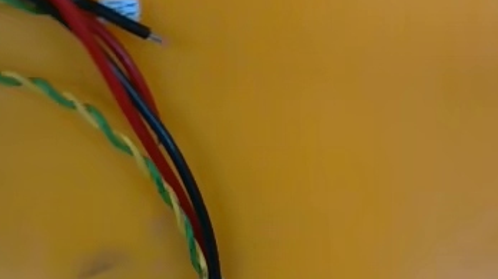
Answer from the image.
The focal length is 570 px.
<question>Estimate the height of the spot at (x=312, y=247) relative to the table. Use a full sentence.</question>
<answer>Relative to the table, the height of the spot at (x=312, y=247) is 0 millimetres.</answer>
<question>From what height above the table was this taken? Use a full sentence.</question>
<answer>The camera is 87 millimetres above the table.</answer>
